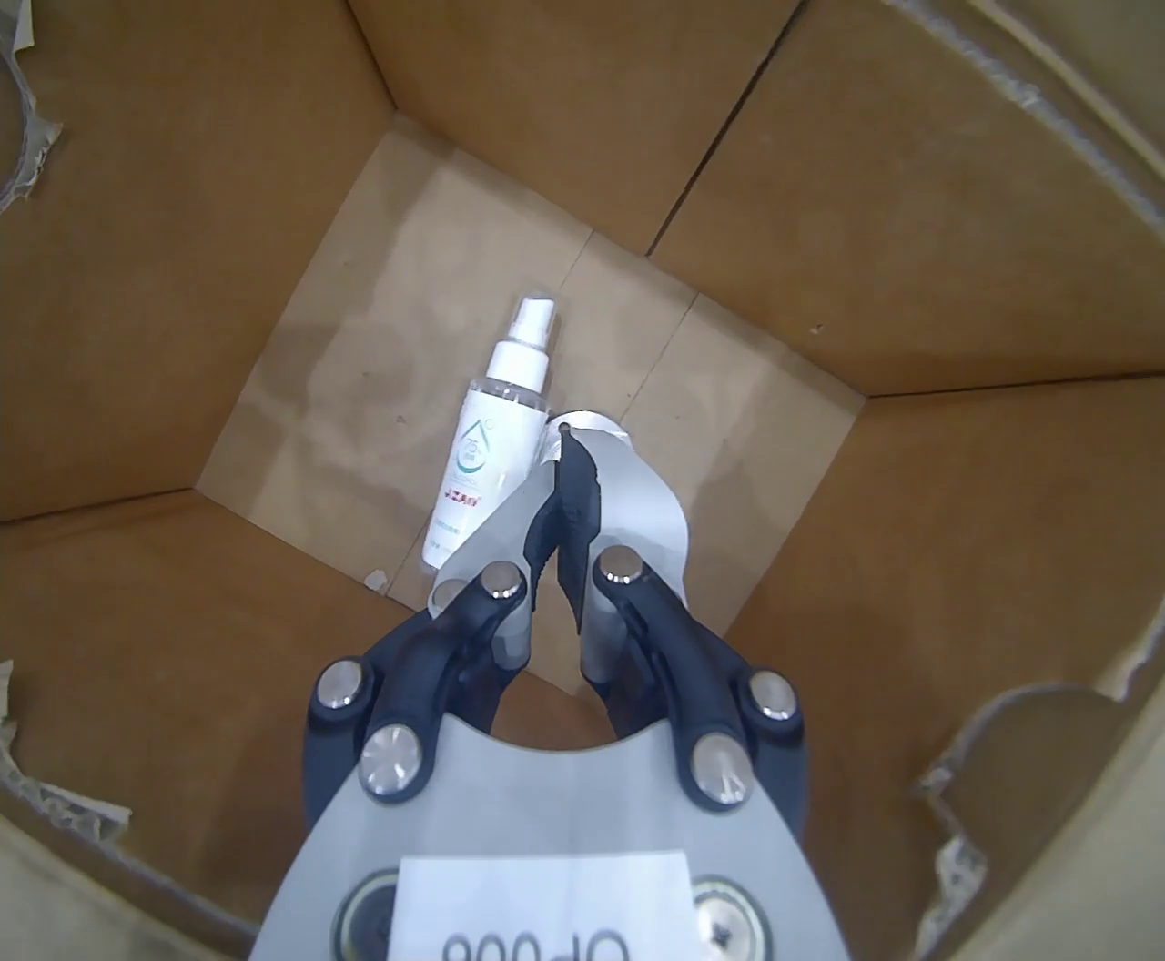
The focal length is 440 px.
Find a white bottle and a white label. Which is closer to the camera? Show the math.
White bottle: at (503, 411), depth ≈ 19.1 cm
White label: at (612, 905), depth ≈ 4.8 cm
Depths: 4.8 < 19.1
Answer: white label
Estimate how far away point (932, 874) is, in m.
0.099
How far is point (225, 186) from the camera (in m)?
0.150
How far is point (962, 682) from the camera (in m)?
0.119
